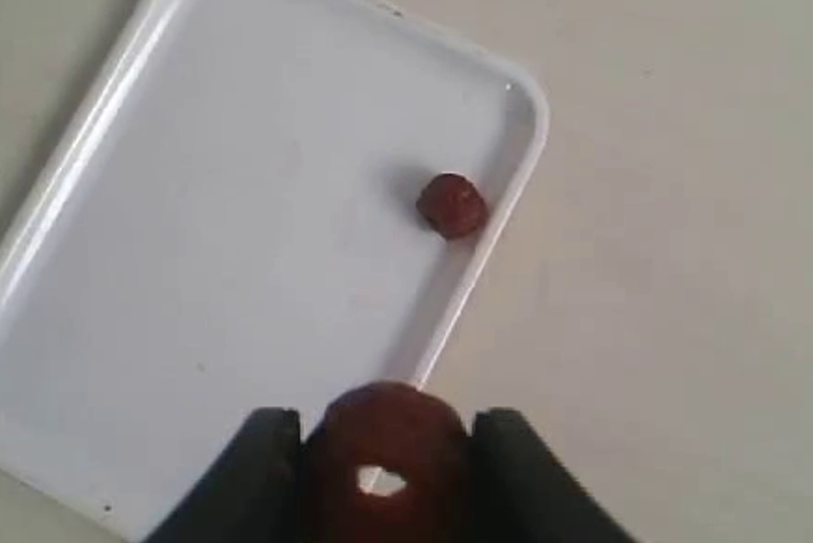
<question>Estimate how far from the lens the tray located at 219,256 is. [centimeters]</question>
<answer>Roughly 41.9 centimeters</answer>
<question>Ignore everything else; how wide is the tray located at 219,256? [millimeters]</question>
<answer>Roughly 196 millimeters</answer>
